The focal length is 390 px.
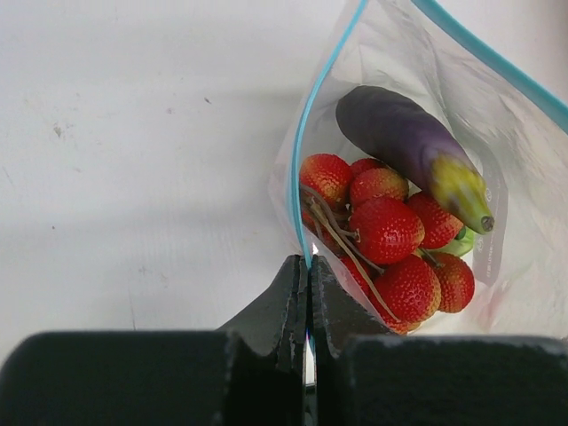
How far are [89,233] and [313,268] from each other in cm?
29.7

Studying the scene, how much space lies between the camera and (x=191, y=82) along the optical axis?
0.37 m

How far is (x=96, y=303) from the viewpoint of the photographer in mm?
353

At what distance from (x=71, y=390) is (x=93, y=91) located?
391 mm

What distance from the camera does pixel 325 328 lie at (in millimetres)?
78

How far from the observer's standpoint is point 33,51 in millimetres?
369

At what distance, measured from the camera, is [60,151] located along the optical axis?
0.36 m

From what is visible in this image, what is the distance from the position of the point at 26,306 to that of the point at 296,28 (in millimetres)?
356

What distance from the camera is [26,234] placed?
0.36 metres

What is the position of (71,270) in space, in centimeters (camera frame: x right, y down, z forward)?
(-18.9, 5.1, 35.5)

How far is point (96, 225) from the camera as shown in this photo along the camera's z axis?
35.8 centimetres

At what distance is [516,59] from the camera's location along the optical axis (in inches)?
14.98

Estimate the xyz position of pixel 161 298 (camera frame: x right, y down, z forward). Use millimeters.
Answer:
(-110, 78, 355)

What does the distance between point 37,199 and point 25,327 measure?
114mm

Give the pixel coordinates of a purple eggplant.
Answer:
[396, 133]
